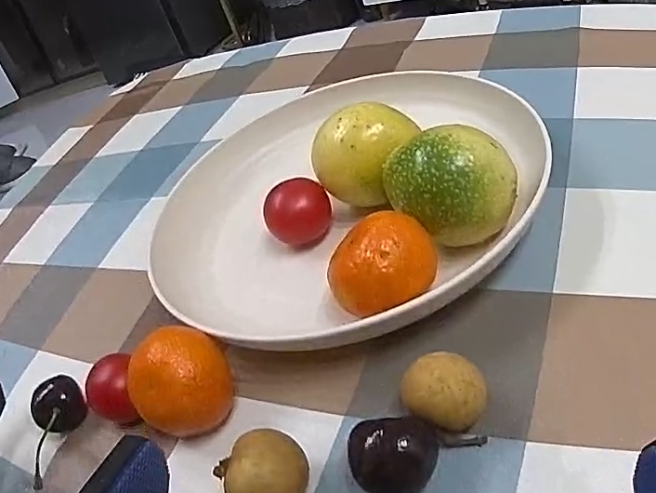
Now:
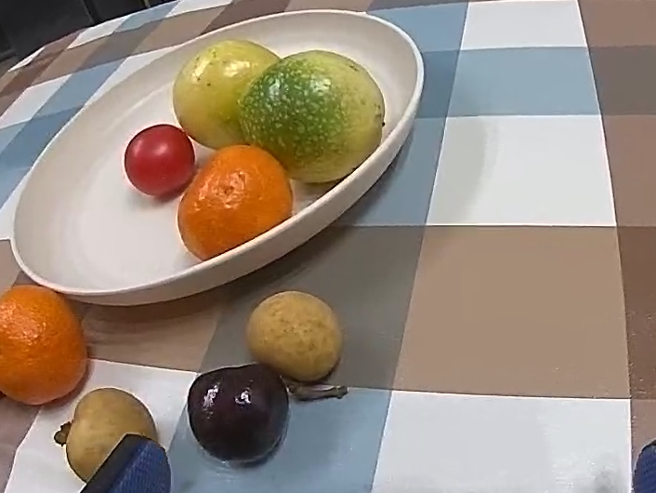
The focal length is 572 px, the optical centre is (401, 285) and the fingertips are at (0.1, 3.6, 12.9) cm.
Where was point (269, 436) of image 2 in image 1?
[421, 478]
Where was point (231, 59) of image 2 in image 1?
[373, 124]
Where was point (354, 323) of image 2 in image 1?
[494, 380]
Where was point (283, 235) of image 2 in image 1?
[435, 299]
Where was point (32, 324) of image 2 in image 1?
[188, 364]
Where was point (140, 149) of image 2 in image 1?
[281, 201]
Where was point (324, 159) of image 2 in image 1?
[466, 228]
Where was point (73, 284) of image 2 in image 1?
[221, 326]
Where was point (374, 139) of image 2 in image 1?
[509, 210]
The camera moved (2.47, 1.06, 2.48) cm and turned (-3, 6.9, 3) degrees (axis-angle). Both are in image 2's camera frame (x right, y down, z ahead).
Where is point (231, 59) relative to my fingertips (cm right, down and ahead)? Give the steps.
Same point in image 1: (373, 124)
Lens distortion: too large to triangulate
Depth: about 22.4 cm
Right of the camera: about -7.3 cm
Down from the camera: about -9.7 cm
From the fingertips = (right, down, depth) - fingertips = (-7.3, -9.7, 22.4) - (0.1, 3.6, 12.9) = (-7.4, -13.3, 9.5) cm
If I closed now, would that point be between the fingertips? no
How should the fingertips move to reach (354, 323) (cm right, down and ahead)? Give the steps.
Same point in image 1: (494, 380)
Lens distortion: small
Without the rotation = (494, 380) rotated by (3, -6.9, -3) degrees = (428, 345)
Disparity in x = 428 - 354 = 74 px
Pixels from centre = 428 - 401 = 27 px
Depth = (focal length * move right - pixels from centre * move ahead) / disparity = (572 * 2.47 - 27 * 2.48) / 74 = (1412.84 - 66.96) / 74 = 1345.88 / 74 = 18.2 cm
Right of the camera = (x - centre x) * depth / focal length = (354 - 401) * 18.2 / 572 = -1.5 cm
Down from the camera = (y - centre y) * depth / focal length = (323 - 285) * 18.2 / 572 = 1.2 cm
From the fingertips = (right, down, depth) - fingertips = (-1.5, 1.2, 18.2) - (0.1, 3.6, 12.9) = (-1.6, -2.4, 5.3) cm
If I closed now, would that point be between the fingertips? no
